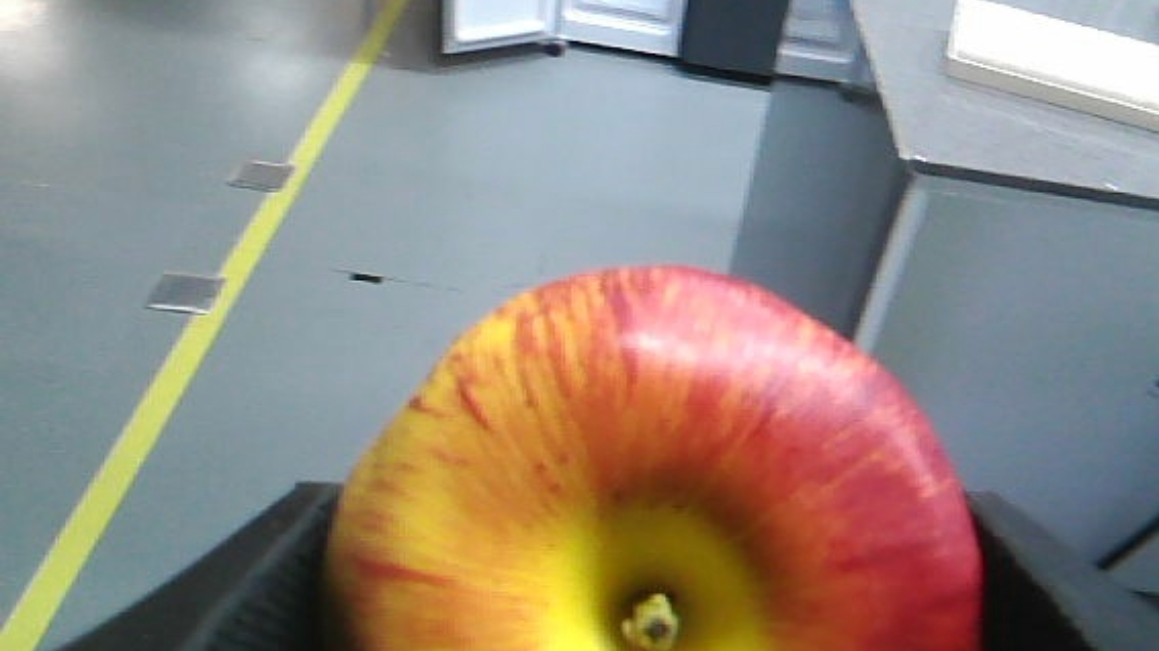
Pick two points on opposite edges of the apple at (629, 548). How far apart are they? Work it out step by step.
True size ≈ 6.4 cm
Endpoints: (328, 548), (975, 548)
Apparent size = 975 - 328 = 647 px
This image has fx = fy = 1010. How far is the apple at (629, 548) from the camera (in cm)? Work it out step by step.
Distance = focal length * true size / apparent size = 1010 * 6.4 / 647 = 10.0 cm
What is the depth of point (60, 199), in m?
2.188
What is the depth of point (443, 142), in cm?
259.2
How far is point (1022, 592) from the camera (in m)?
0.097
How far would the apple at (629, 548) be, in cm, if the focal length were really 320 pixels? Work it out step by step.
Distance = focal length * true size / apparent size = 320 * 6.4 / 647 = 3.2 cm
